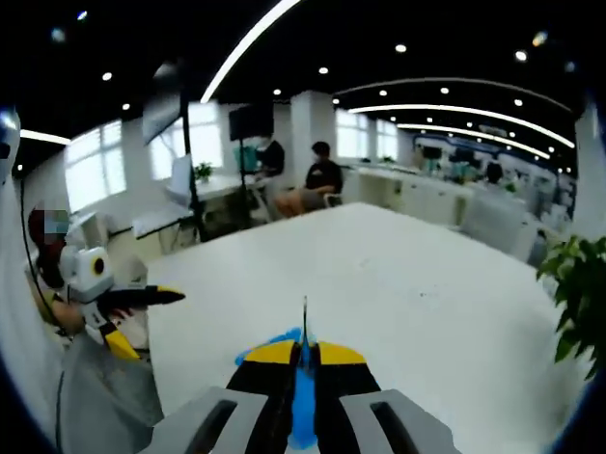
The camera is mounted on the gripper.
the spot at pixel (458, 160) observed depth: 12.4 ft.
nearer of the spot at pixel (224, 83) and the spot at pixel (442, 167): The spot at pixel (224, 83).
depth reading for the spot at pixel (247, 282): 1.7 ft.
